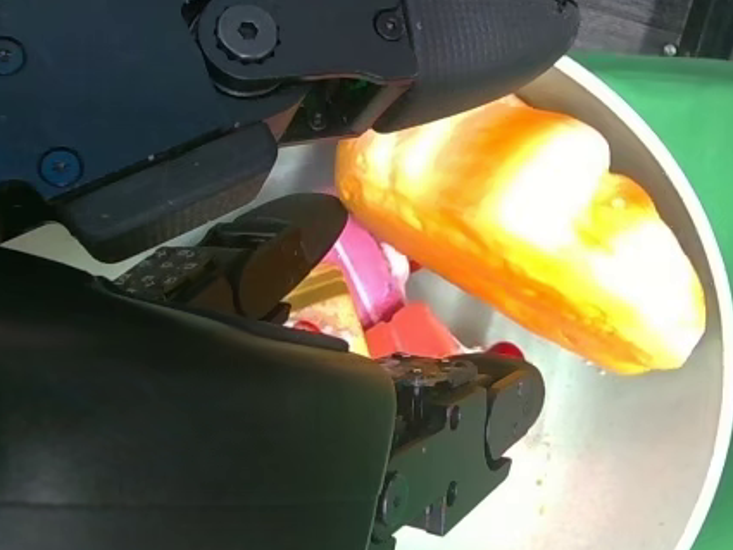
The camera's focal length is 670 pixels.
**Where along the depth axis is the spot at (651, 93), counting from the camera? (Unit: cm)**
approx. 24.6 centimeters

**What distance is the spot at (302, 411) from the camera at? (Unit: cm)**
approx. 9.2 centimeters

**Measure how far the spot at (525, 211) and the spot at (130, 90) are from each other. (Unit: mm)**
approx. 81 millimeters

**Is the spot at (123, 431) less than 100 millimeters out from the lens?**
yes

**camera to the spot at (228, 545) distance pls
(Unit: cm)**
approx. 8.3 centimeters

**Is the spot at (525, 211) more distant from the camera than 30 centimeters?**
no

